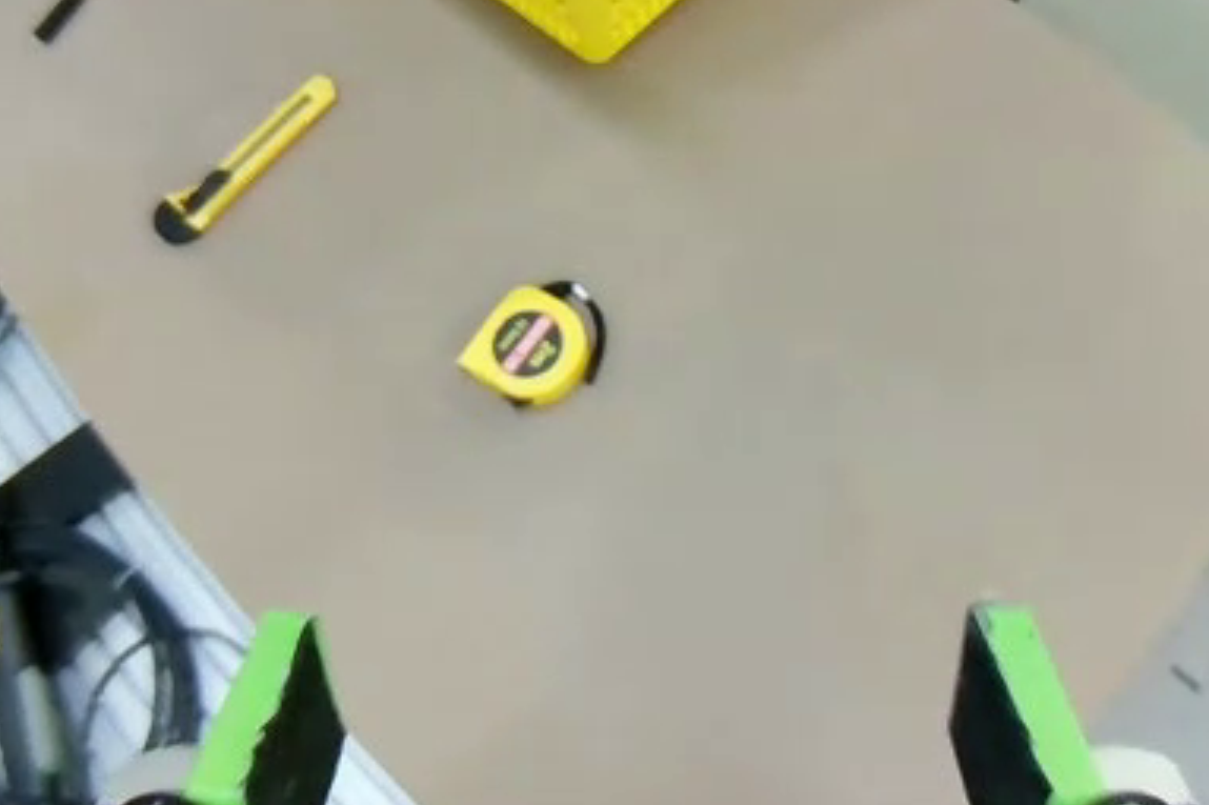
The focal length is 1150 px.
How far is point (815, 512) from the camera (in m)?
0.588
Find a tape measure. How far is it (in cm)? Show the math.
Location: (541, 345)
Edge pixels: (502, 396), (586, 290)
Span in the image = sqrt((586 - 502)^2 + (396 - 290)^2) = 135 px
Actual span: about 7.6 cm
Distance = focal length * actual span / span in the image = 1150 * 7.6 / 135 = 64.7 cm
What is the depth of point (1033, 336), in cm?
61.6
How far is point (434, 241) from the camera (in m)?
0.664
